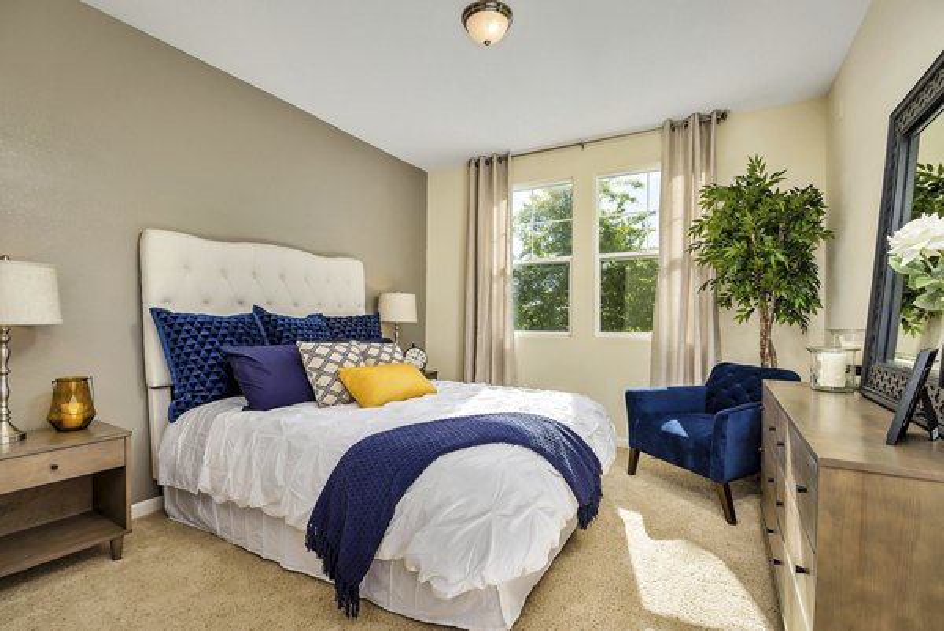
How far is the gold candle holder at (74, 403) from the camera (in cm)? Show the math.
Opposite edges: (71, 376), (71, 431)
Actual span ~ 24.8 cm
Span in pixels = 431 - 376 = 55 px
Focal length ~ 450 px
Depth = focal length * actual span / span in pixels = 450 * 24.8 / 55 = 202.9 cm
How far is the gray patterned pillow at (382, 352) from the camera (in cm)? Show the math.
Opposite edges: (361, 356), (403, 354)
Actual span ~ 25.3 cm
Span in pixels = sqrt((403 - 361)**2 + (356 - 354)**2) = 42 px
Depth = focal length * actual span / span in pixels = 450 * 25.3 / 42 = 271.1 cm
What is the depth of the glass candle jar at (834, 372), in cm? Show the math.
Opposite edges: (809, 369), (855, 369)
Actual span ~ 18.8 cm
Span in pixels = 855 - 809 = 46 px
Depth = focal length * actual span / span in pixels = 450 * 18.8 / 46 = 183.9 cm
